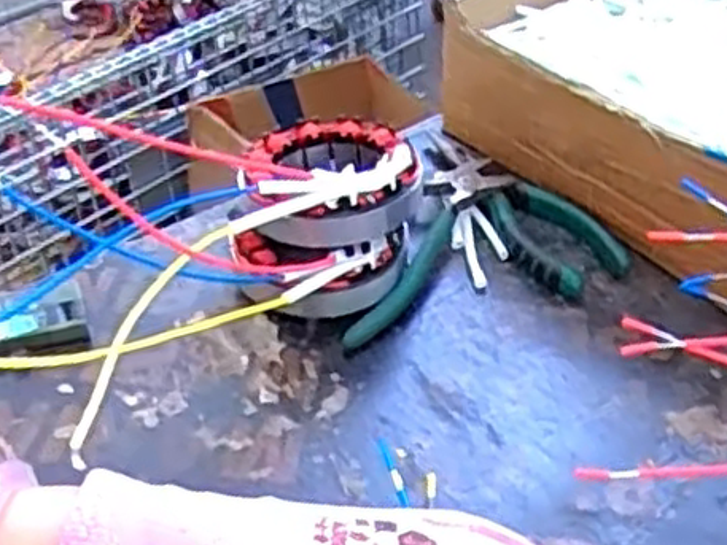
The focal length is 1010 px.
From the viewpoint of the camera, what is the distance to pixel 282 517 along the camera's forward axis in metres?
0.325

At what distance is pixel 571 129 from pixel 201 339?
22.3 centimetres

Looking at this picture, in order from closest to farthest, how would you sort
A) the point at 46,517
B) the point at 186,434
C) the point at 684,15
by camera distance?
the point at 46,517, the point at 186,434, the point at 684,15

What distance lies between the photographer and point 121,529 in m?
0.302

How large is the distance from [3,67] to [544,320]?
1.090 m

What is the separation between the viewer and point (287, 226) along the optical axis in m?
0.457

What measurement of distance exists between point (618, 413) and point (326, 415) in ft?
0.433

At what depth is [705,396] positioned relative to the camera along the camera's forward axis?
18.21 inches

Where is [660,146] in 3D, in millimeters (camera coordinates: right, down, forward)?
(146, -62, 480)

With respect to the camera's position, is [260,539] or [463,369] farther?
[463,369]

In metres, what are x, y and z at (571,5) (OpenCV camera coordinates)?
(0.129, -0.166, 0.606)

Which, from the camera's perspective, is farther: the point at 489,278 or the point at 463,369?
the point at 489,278

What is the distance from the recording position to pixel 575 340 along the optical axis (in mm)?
490

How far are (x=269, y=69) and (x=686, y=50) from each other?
771 mm

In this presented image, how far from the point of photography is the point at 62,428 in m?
0.459

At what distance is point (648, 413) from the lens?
455 millimetres

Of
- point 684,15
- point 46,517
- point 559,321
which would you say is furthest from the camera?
point 684,15

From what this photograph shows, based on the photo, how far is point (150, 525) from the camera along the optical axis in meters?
0.306

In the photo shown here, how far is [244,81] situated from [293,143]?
774mm

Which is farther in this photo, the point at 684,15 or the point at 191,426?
the point at 684,15

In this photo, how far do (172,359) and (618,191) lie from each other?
0.242m

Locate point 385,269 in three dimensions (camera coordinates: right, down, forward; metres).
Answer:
(0.011, -0.002, 0.492)

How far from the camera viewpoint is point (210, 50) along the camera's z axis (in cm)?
125.4
